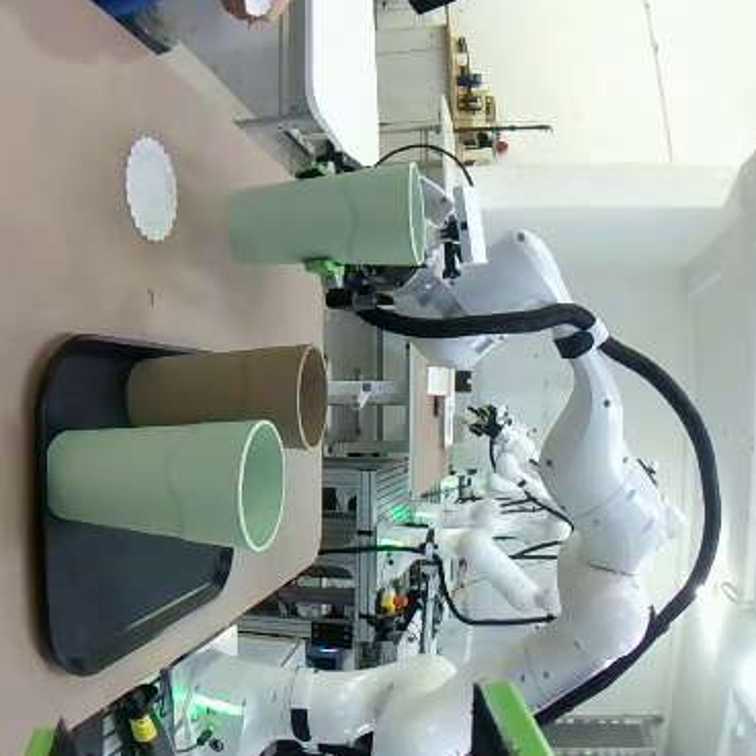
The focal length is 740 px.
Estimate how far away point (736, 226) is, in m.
3.738
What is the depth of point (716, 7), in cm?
328.6
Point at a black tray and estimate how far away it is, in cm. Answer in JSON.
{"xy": [115, 586], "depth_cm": 60.6}
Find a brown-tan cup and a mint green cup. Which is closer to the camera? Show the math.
Brown-tan cup: at (257, 384), depth: about 56.0 cm
Mint green cup: at (205, 484), depth: about 43.5 cm
Compare the depths: 43.5 < 56.0
Closer to the camera: mint green cup
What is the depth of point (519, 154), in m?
3.910
